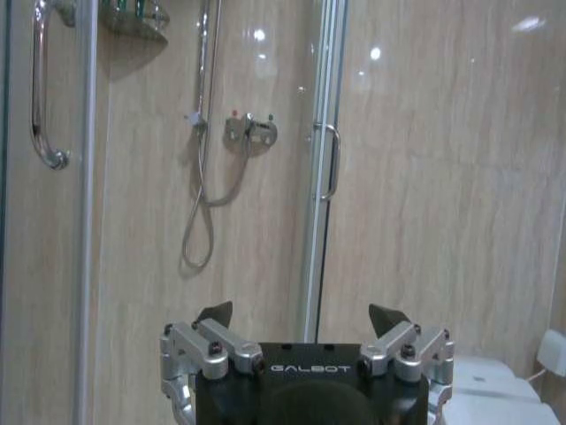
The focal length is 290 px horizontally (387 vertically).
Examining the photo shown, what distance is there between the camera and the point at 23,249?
2.772 ft

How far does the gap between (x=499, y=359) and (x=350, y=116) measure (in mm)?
1061

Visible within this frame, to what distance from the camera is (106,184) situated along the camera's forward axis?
1.191 meters

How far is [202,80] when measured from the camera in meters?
1.187

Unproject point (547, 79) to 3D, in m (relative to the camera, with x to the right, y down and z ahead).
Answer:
(1.122, -0.442, 1.265)

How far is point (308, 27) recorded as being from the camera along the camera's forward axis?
117.5 centimetres

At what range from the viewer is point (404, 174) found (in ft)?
4.133

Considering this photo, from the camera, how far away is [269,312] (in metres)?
1.244

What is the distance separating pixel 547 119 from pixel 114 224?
189.3 cm

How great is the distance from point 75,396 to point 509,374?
137.2cm

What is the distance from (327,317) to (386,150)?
0.593 m

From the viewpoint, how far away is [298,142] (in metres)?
1.222

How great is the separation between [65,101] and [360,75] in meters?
1.088

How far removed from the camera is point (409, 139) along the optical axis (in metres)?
1.255

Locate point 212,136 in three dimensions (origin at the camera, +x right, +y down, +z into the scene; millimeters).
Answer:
(-316, -245, 1207)

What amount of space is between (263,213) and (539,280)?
1.259 m

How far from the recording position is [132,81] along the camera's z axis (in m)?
1.181

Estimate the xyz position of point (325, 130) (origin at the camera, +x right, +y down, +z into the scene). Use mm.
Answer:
(104, -178, 814)
